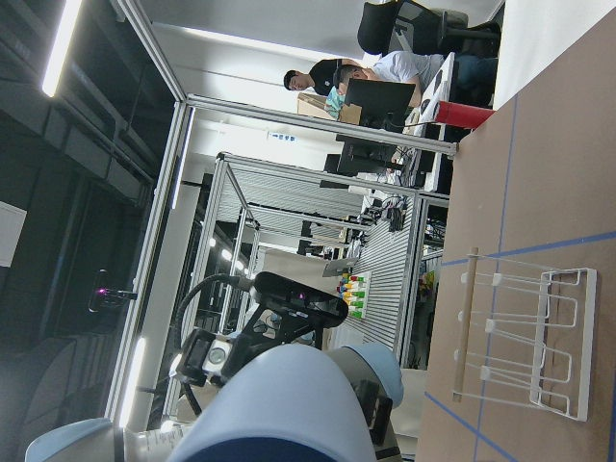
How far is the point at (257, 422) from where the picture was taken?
0.140 m
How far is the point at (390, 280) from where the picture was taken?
2.254 m
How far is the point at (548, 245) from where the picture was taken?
0.833 m
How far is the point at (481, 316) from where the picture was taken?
1.063 m
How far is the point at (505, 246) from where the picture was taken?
1.001 m
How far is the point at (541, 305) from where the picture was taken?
0.813 m
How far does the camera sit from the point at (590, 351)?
0.661 m
